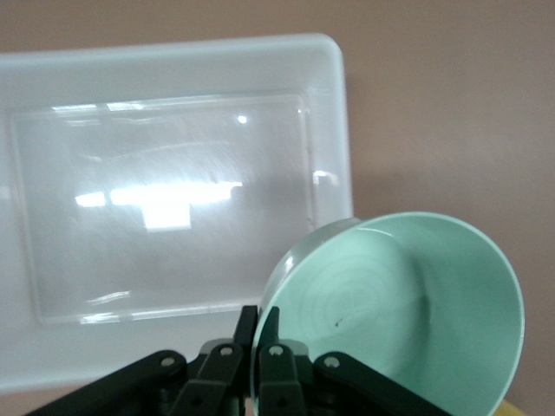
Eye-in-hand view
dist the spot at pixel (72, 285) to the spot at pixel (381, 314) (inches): 12.2
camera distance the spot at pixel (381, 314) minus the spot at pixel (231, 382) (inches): 3.7
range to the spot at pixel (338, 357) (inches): 4.4
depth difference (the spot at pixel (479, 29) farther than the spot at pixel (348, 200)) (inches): 3.7
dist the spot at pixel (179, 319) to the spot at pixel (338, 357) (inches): 10.9
